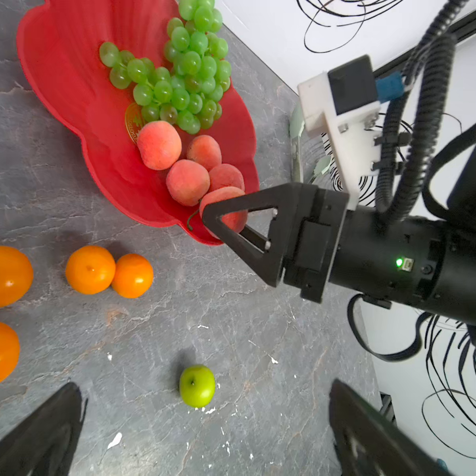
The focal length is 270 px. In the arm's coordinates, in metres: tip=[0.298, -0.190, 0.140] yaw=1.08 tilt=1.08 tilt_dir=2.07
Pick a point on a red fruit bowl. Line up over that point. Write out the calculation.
Red fruit bowl: at (64, 28)
Going straight down, the gripper lands at: (69, 371)
Error right in the picture ≈ -0.054 m
Error up in the picture ≈ 0.227 m
Picture right, in the arm's axes = (cos(yaw), sin(yaw)) = (cos(1.08), sin(1.08)) = (0.471, 0.882)
Picture up, in the arm's axes = (-sin(yaw), cos(yaw)) = (-0.882, 0.471)
Move = error right × picture right + error up × picture up = -0.054 × (0.471, 0.882) + 0.227 × (-0.882, 0.471) = (-0.226, 0.059) m
New position = tip + move = (0.298, -0.190) + (-0.226, 0.059) = (0.072, -0.131) m
Length of the move = √((-0.226)² + 0.059²) = 0.234 m
Already lined up (within 0.02 m)? 0.234 ≥ 0.02, so no
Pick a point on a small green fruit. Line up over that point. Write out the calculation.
Small green fruit: at (197, 379)
Going straight down, the gripper lands at: (69, 371)
Error right in the picture ≈ 0.097 m
Error up in the picture ≈ -0.009 m
Picture right, in the arm's axes = (cos(yaw), sin(yaw)) = (cos(1.08), sin(1.08)) = (0.471, 0.882)
Picture up, in the arm's axes = (-sin(yaw), cos(yaw)) = (-0.882, 0.471)
Move = error right × picture right + error up × picture up = 0.097 × (0.471, 0.882) + (-0.009) × (-0.882, 0.471) = (0.054, 0.081) m
New position = tip + move = (0.298, -0.190) + (0.054, 0.081) = (0.352, -0.109) m
Length of the move = √(0.054² + 0.081²) = 0.097 m
Already lined up (within 0.02 m)? 0.097 ≥ 0.02, so no
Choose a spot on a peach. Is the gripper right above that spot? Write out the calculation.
Peach: at (160, 144)
Going straight down, the gripper lands at: (69, 371)
Error right in the picture ≈ 0.034 m
Error up in the picture ≈ 0.174 m
Picture right, in the arm's axes = (cos(yaw), sin(yaw)) = (cos(1.08), sin(1.08)) = (0.471, 0.882)
Picture up, in the arm's axes = (-sin(yaw), cos(yaw)) = (-0.882, 0.471)
Move = error right × picture right + error up × picture up = 0.034 × (0.471, 0.882) + 0.174 × (-0.882, 0.471) = (-0.137, 0.112) m
New position = tip + move = (0.298, -0.190) + (-0.137, 0.112) = (0.161, -0.078) m
Length of the move = √((-0.137)² + 0.112²) = 0.177 m
Lined up (within 0.02 m)? 0.177 ≥ 0.02, so no
